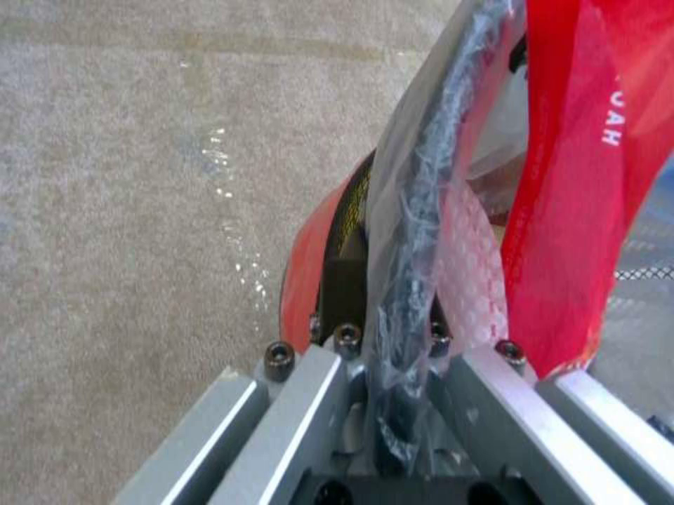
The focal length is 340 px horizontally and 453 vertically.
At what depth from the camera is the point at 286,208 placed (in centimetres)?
55.2

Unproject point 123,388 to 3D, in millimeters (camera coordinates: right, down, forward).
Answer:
(-237, 115, 371)

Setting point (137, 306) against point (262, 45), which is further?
point (262, 45)

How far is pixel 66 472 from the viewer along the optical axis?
326 mm

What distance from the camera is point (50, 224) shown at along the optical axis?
1.339ft

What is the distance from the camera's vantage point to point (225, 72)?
24.42 inches

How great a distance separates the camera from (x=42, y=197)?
0.417m

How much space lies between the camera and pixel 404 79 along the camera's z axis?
2.754 feet

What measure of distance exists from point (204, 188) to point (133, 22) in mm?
283

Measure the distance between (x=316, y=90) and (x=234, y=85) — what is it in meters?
0.168

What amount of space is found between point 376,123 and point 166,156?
41.6 cm

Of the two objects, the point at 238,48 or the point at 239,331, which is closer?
the point at 239,331

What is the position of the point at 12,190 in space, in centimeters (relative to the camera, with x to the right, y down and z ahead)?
(-39.4, -5.3, 40.7)

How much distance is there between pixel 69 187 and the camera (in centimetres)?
43.4

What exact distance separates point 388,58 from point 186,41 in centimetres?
46.9

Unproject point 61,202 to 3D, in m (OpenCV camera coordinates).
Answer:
(-0.348, -0.044, 0.423)

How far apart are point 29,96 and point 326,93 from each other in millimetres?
475

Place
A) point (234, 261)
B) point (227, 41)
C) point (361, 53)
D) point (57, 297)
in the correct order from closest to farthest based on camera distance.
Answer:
point (57, 297), point (234, 261), point (227, 41), point (361, 53)

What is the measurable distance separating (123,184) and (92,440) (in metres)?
0.247

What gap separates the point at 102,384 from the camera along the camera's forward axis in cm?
36.5

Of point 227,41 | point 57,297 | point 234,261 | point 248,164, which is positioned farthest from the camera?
point 227,41

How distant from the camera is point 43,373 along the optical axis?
1.149 feet

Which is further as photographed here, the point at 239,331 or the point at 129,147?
the point at 129,147
